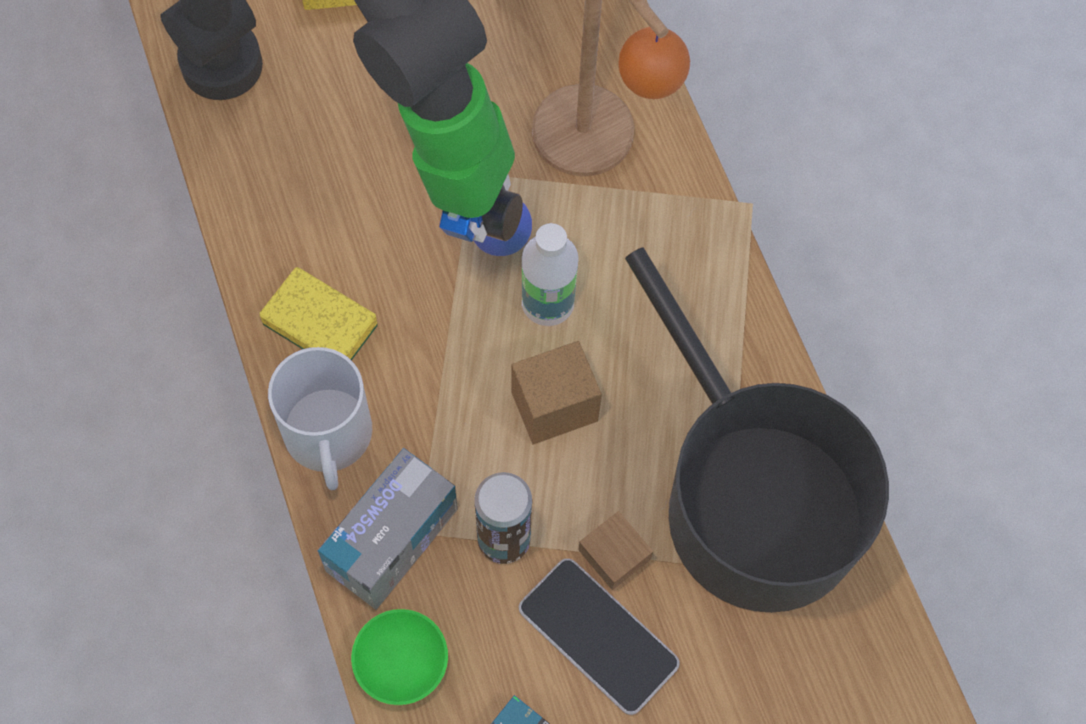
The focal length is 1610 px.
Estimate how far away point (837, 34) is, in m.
2.658
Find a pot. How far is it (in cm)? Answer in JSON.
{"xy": [767, 481], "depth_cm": 162.5}
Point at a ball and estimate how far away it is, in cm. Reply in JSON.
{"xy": [654, 64], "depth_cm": 146.5}
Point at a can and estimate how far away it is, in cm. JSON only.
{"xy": [503, 517], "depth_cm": 147.1}
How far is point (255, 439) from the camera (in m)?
2.370
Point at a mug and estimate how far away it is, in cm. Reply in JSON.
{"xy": [319, 406], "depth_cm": 165.0}
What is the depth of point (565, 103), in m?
1.781
